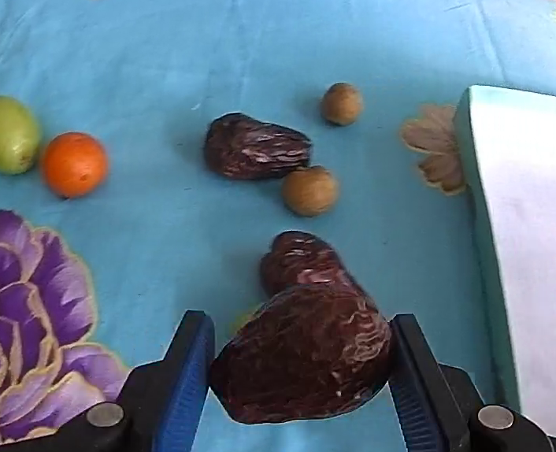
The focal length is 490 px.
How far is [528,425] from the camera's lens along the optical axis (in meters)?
0.07

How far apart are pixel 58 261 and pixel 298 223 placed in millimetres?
118

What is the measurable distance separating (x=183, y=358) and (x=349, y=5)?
12.23 inches

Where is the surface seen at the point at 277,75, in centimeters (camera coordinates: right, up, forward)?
(-0.1, 9.3, 28.8)

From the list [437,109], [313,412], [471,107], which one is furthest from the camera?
[437,109]

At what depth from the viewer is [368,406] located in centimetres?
19.2

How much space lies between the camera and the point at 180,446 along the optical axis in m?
0.09

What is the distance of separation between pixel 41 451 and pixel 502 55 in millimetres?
364

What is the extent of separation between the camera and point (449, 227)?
0.24 metres

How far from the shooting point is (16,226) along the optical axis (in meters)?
0.22

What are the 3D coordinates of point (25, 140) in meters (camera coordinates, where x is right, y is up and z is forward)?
(-0.134, 0.043, 0.229)

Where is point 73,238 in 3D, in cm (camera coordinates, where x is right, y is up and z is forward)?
(-9.9, -0.7, 22.1)

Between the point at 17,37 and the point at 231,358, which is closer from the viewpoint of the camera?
the point at 231,358

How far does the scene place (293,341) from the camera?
0.10 metres

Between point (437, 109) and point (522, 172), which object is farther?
point (437, 109)

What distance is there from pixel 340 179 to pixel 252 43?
0.387 feet

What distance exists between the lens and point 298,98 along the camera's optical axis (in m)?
0.28

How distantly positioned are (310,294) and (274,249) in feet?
0.29

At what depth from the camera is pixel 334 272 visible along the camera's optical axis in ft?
0.66

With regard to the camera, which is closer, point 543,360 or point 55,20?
point 543,360

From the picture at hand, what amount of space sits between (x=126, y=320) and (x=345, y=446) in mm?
107

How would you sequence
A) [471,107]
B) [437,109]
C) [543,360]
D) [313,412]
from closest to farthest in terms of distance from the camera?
[313,412], [543,360], [471,107], [437,109]

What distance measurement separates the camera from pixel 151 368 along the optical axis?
9.4 cm
